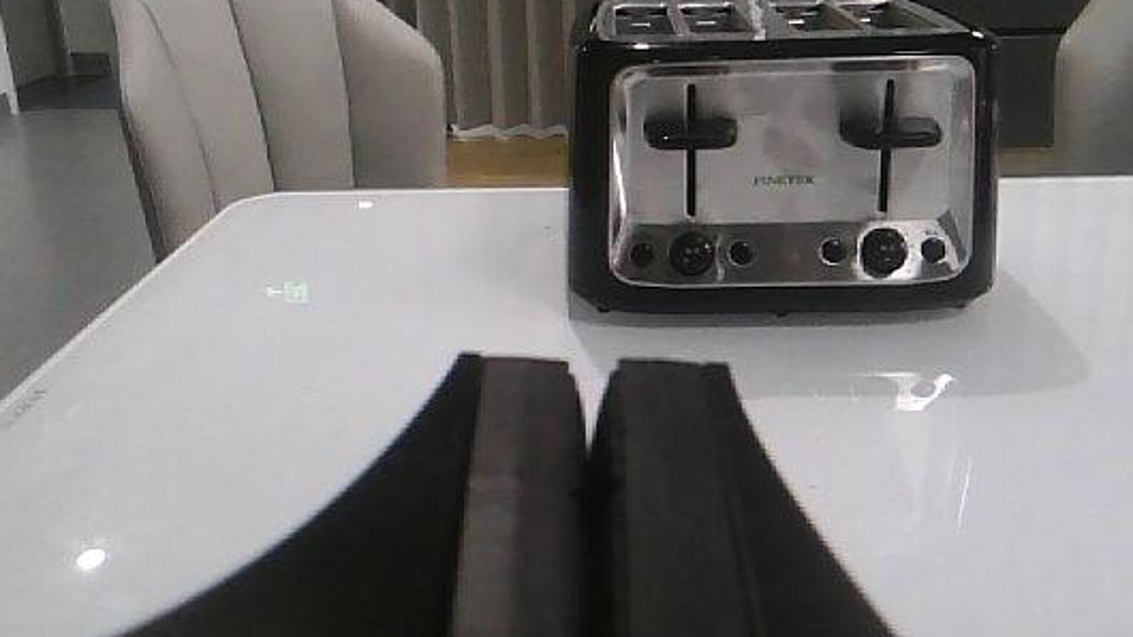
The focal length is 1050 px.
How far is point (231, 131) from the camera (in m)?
1.569
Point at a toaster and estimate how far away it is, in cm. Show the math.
Pixel: (785, 152)
Endpoints: (571, 152), (995, 152)
Size in the image = 995 - 571 = 424 px
True size ≈ 25.0 cm
Depth = focal length × true size / size in the image = 1050 × 25.0 / 424 = 61.9 cm
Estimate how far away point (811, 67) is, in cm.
60.3
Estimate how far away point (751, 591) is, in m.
0.078
